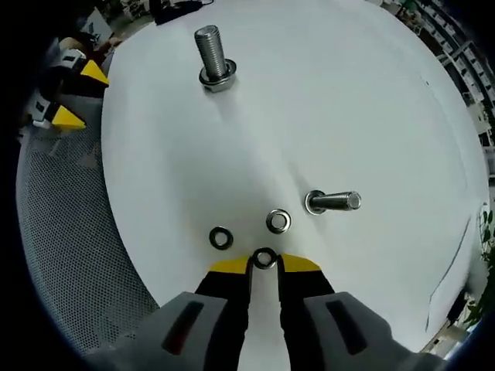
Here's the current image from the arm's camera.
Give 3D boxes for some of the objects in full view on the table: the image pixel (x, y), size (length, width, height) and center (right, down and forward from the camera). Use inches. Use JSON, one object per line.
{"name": "silver metal bolt", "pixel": [316, 202], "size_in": [0.8, 0.5, 2.4], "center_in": [2.0, 0.4, 3.7]}

